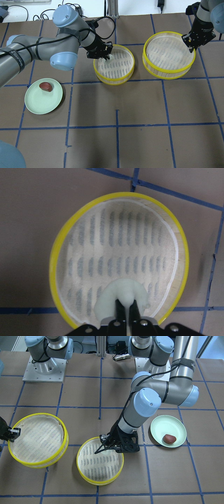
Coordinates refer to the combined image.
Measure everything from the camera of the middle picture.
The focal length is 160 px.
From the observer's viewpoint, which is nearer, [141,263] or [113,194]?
[113,194]

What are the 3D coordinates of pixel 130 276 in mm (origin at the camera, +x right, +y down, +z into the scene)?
(25, 36, 238)

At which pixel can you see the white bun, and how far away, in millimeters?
[108, 299], 180 millimeters

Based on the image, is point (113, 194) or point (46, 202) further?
point (46, 202)

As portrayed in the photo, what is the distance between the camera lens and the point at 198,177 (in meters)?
0.339

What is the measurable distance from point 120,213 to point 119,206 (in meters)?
0.011

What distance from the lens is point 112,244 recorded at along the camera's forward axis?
0.243 m

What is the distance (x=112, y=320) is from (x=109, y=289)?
69 mm

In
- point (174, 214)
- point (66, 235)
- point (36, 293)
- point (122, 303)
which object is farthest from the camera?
point (174, 214)

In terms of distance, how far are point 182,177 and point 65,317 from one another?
0.329 m

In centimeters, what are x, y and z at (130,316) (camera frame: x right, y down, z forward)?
(1.4, 5.3, 13.4)

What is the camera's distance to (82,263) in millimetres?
227

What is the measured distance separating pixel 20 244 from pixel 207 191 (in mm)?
381

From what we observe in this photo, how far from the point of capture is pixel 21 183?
22.8 cm

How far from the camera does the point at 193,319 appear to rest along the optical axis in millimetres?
375

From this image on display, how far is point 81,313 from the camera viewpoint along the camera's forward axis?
0.205m

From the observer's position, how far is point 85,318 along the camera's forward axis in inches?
8.12

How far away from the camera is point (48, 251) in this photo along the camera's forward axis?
0.251 m
